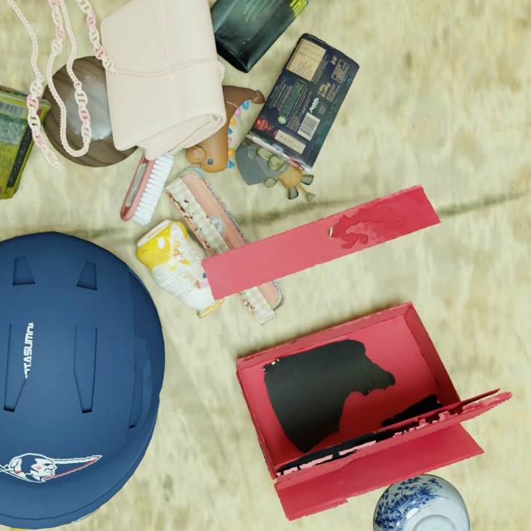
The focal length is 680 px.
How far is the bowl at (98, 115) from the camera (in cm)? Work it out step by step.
Endpoints: (62, 66), (104, 166)
True size ≈ 11.6 cm
Size in pixels = √((104 − 62)² + (166 − 66)²) = 108 px
Depth = focal length × true size ÷ size in pixels = 680 × 11.6 ÷ 108 = 73.0 cm
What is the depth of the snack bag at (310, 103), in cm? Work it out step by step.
Endpoints: (334, 48), (278, 155)
True size ≈ 12.6 cm
Size in pixels = √((334 − 278)² + (155 − 48)²) = 121 px
Depth = focal length × true size ÷ size in pixels = 680 × 12.6 ÷ 121 = 70.8 cm
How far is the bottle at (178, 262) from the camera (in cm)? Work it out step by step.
Endpoints: (151, 229), (213, 310)
True size ≈ 11.0 cm
Size in pixels = √((213 − 151)² + (310 − 229)²) = 102 px
Depth = focal length × true size ÷ size in pixels = 680 × 11.0 ÷ 102 = 73.3 cm
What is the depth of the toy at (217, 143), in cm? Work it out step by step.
Endpoints: (248, 88), (201, 169)
True size ≈ 10.1 cm
Size in pixels = √((248 − 201)² + (169 − 88)²) = 94 px
Depth = focal length × true size ÷ size in pixels = 680 × 10.1 ÷ 94 = 73.1 cm
